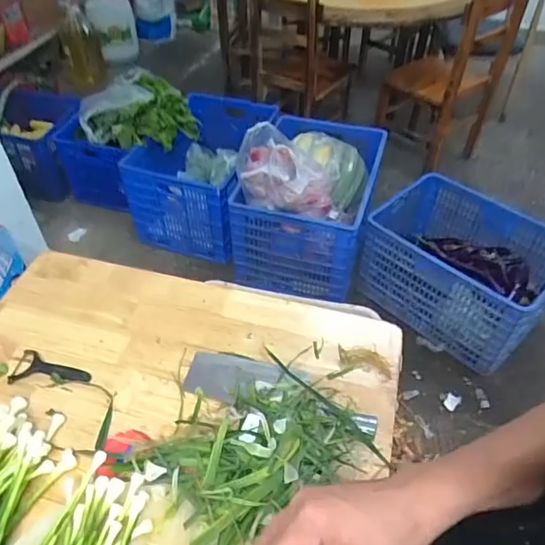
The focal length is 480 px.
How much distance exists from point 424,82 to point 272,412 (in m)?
2.08

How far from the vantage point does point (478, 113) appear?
247.5 centimetres

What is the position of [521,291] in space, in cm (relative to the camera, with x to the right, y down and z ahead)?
(85.3, 6.6, 174.4)

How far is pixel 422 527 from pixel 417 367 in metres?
1.44

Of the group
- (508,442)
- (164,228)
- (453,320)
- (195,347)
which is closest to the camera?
(508,442)

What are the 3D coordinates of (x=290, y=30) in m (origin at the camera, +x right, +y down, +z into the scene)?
(0.088, -1.280, 2.582)

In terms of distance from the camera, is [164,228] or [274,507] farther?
[164,228]

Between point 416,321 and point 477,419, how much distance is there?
0.38 meters

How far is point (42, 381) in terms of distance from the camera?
0.80 metres

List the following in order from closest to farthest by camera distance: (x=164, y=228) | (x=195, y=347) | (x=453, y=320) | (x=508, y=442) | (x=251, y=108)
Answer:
(x=508, y=442), (x=195, y=347), (x=453, y=320), (x=164, y=228), (x=251, y=108)

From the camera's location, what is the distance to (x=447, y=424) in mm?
1591

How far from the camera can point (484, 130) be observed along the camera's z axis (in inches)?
99.50

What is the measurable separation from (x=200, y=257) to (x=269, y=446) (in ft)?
5.14

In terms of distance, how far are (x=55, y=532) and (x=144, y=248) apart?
67.95 inches

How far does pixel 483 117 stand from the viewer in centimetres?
250.7

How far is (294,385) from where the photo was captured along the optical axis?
0.80m

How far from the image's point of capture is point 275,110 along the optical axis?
7.599 ft

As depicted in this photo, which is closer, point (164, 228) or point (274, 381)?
point (274, 381)

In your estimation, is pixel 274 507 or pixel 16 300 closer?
pixel 274 507

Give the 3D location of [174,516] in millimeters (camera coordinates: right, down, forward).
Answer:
(-130, 320, 625)

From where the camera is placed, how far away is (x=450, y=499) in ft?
1.17

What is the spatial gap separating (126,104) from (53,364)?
156.5 centimetres

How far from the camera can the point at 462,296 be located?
5.235 feet
